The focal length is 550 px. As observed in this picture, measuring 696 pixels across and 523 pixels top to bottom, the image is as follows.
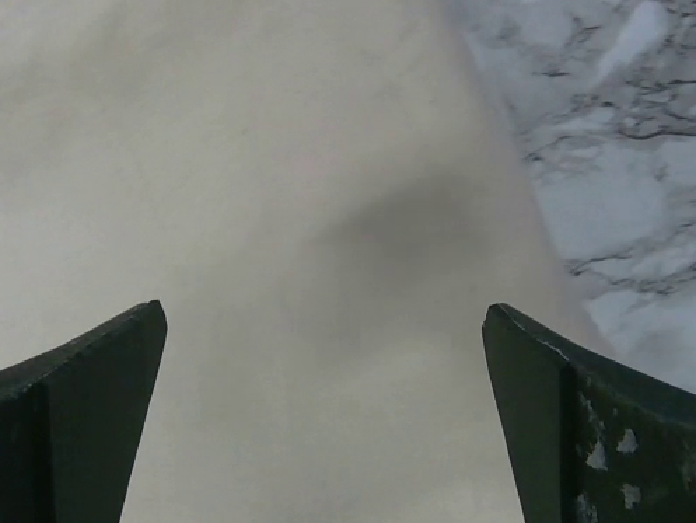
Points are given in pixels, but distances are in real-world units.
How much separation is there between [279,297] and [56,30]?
0.589 feet

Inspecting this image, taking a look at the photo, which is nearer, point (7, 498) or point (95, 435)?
point (7, 498)

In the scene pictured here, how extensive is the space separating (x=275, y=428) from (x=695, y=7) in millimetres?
287

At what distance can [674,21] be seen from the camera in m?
0.246

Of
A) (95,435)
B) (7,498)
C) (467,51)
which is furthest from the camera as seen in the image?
(467,51)

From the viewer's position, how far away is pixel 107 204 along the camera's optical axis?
0.935 feet

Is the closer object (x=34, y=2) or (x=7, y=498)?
(x=7, y=498)

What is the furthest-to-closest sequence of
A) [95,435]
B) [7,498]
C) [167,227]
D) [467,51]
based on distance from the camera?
[167,227], [467,51], [95,435], [7,498]

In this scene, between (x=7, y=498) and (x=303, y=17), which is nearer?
(x=7, y=498)

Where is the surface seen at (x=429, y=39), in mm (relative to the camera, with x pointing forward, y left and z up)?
(258, -39, 105)

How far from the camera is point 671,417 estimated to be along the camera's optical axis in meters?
0.073

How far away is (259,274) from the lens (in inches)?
11.07

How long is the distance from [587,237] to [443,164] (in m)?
0.077

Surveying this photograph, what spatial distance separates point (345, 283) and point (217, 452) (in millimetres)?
116

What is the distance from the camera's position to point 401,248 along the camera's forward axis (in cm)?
27.2

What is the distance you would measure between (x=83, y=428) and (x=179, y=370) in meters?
0.194

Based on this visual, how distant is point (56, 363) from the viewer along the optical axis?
10.0 cm

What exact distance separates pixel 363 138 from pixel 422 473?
17.3 cm

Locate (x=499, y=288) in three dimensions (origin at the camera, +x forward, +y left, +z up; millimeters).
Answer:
(270, -74, -13)

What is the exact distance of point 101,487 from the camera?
0.113 meters

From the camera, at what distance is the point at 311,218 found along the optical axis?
27.5 cm

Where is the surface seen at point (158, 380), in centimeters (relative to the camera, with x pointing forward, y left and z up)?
(29.5, 10.2, -6.4)

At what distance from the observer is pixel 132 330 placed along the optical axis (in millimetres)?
129
